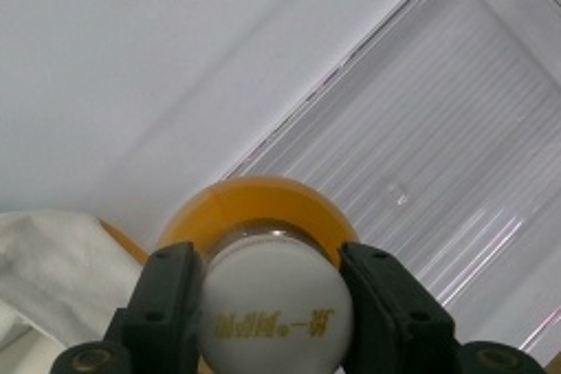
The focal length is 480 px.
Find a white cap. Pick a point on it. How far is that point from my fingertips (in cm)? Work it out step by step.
Where the fingertips would meet: at (263, 282), depth ≈ 11.4 cm
White cap: at (276, 322), depth ≈ 9.1 cm
Ahead = object depth - fingertip depth = 9.1 - 11.4 = -2.3 cm
Right of the fingertips ≈ 0.1 cm
Down from the fingertips ≈ 0.6 cm
Distance = √(ahead² + right² + down²) = √((-2.3)² + 0.1² + 0.6²) = 2.4 cm
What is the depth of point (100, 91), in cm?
27.5
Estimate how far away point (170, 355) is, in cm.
7.4
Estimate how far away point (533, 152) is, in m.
0.300
